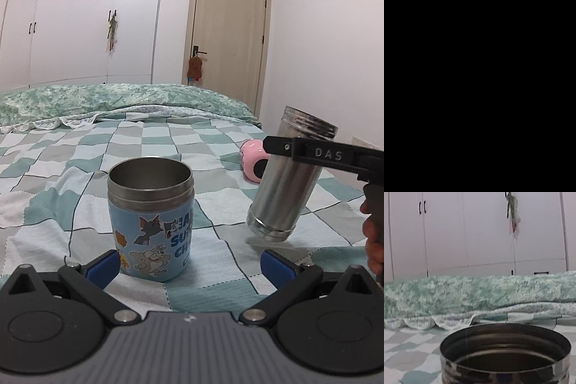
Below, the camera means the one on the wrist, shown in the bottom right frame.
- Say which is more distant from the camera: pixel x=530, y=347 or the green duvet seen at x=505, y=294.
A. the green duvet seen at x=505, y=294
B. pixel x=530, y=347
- A
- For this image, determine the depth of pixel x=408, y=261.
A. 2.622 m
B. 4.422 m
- A
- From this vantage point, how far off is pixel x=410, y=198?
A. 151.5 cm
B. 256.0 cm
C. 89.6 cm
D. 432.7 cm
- B
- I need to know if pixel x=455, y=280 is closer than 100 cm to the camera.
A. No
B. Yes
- A
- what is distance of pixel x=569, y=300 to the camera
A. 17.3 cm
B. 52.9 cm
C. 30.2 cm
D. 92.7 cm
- D
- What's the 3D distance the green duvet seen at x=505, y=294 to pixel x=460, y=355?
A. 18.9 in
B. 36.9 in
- B
